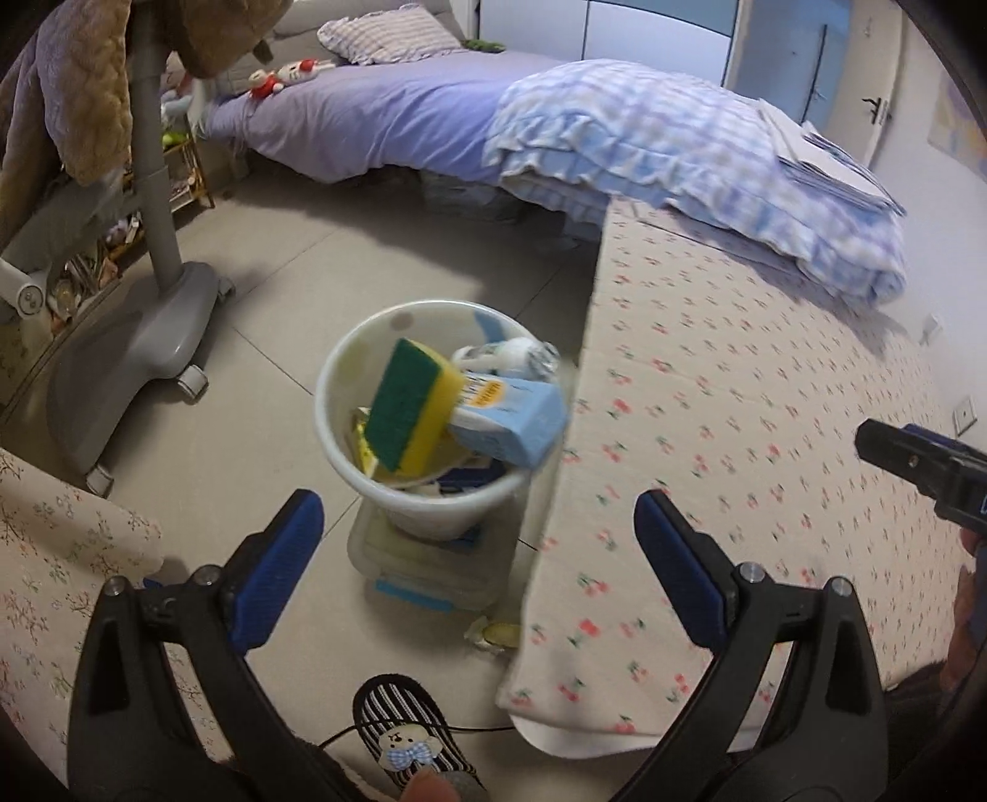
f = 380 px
Which one is deeper in the image, the blue plaid blanket at 577,134 or the yellow-green sponge at 416,399? Reply in plain English.
=> Farther: the blue plaid blanket
If I drew a straight line from the blue plaid blanket at 577,134 to the yellow-green sponge at 416,399, how long would it be? Reply in plain English.
=> Somewhere around 0.443 meters.
Depth estimate for the white trash bin at 351,374, please. Reply in plain English.
=> It's about 0.312 meters away.
How long is it, the yellow-green sponge at 416,399? Reply in plain English.
=> It's about 0.089 meters long.
